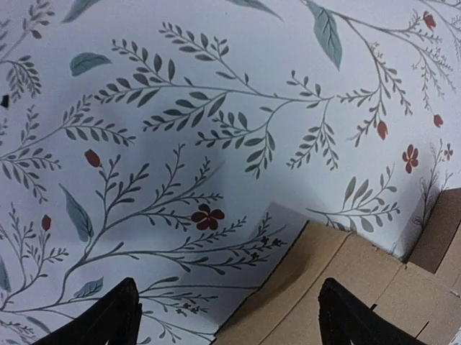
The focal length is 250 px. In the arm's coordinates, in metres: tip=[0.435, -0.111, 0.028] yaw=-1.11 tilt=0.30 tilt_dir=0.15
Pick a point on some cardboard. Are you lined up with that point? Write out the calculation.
Cardboard: pixel (279, 315)
Going straight down, the gripper lands at: (223, 261)
Gap right in the picture ≈ 0.035 m
Gap up in the picture ≈ -0.043 m
Picture right, in the arm's axes = (cos(yaw), sin(yaw)) = (cos(-1.11), sin(-1.11)) = (0.445, -0.896)
Picture up, in the arm's axes = (-sin(yaw), cos(yaw)) = (0.896, 0.445)
Move = gap right × picture right + gap up × picture up = 0.035 × (0.445, -0.896) + (-0.043) × (0.896, 0.445) = (-0.023, -0.050) m
New position = tip + move = (0.435, -0.111) + (-0.023, -0.050) = (0.412, -0.161) m
Distance to move = √((-0.023)² + (-0.050)²) = 0.055 m
Lined up (within 0.02 m)? 0.055 ≥ 0.02, so no
